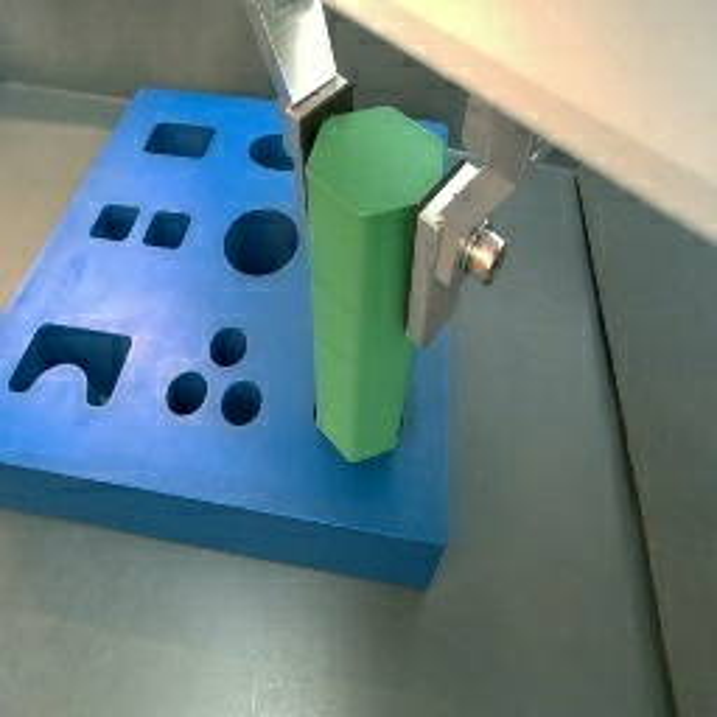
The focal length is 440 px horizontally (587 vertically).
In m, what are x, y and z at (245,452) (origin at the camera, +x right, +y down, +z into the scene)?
(-0.046, 0.031, 0.192)

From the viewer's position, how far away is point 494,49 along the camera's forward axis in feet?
0.230

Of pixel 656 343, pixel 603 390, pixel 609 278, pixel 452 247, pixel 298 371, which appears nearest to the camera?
pixel 452 247

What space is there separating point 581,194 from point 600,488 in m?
0.201

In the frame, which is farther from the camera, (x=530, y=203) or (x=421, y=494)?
(x=530, y=203)

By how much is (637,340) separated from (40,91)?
522mm

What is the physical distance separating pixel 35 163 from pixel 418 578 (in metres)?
0.386

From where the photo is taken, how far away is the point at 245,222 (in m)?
0.266

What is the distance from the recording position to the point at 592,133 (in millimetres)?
65

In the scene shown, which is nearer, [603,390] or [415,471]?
[415,471]

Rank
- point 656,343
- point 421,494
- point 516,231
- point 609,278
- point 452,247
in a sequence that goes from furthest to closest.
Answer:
point 516,231 → point 609,278 → point 656,343 → point 421,494 → point 452,247

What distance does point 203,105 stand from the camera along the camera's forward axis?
0.316 metres

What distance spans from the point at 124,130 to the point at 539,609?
338mm

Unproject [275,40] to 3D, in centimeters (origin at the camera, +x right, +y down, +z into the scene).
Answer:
(-2.0, -6.5, 11.8)

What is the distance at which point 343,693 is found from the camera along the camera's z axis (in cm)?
19.4

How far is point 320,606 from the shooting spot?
0.210 m

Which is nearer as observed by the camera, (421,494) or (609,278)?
(421,494)

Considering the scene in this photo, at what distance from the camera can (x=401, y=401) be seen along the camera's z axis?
0.173m

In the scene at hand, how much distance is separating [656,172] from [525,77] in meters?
0.022

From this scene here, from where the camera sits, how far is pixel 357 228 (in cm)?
11.4

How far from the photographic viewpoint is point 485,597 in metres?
0.215

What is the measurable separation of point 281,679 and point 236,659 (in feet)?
0.071

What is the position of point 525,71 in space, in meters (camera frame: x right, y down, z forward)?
(0.028, -0.034, 0.068)
